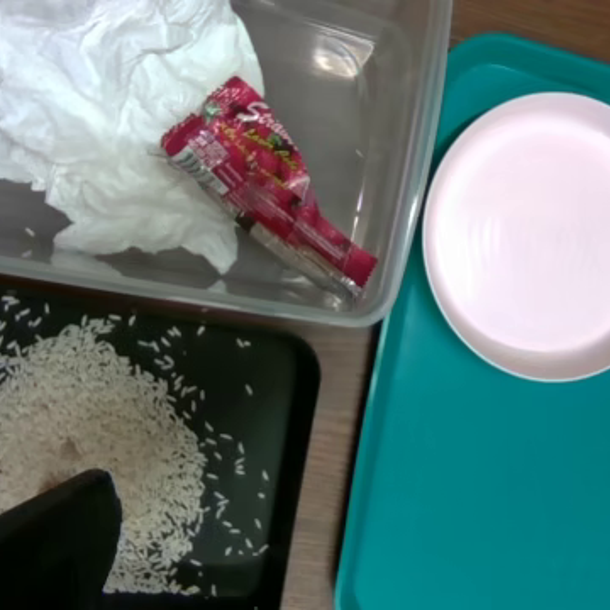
> How far do the arm's fingertips sit from the red-and-white wrapper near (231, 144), in cm? Roughly is fine. Return JSON.
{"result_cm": 25}
